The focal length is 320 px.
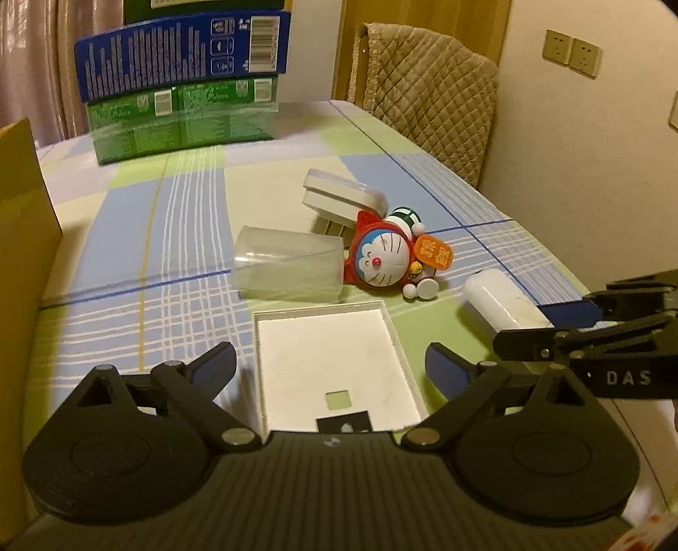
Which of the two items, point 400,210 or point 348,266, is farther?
point 400,210

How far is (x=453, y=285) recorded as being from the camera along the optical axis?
9.44 inches

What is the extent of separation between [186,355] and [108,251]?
0.449 ft

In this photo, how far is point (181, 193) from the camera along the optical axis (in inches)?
11.72

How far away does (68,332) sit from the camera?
6.40 inches

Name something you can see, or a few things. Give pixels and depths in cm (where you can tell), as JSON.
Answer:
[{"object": "clear plastic cup", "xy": [287, 267]}, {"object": "shallow white tray", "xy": [339, 339], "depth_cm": 19.3}, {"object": "blue-and-red cat figurine", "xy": [385, 259], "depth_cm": 20.0}]

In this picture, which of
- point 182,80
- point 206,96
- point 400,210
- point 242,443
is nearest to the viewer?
point 242,443

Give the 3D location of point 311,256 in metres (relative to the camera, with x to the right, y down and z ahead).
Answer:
(-0.014, -0.009, 0.209)

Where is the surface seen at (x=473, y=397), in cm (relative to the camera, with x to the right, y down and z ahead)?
(3.7, 3.4, 7.4)

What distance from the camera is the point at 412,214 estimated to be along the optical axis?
0.845ft

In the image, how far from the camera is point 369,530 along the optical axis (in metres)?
0.04

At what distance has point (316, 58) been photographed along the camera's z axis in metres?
0.61

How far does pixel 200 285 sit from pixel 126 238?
3.96 inches

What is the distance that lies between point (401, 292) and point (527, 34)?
869mm

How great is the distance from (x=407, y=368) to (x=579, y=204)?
2.455 feet

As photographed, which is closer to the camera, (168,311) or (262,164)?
(168,311)

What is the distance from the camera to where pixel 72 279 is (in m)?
0.20

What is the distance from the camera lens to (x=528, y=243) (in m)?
0.30
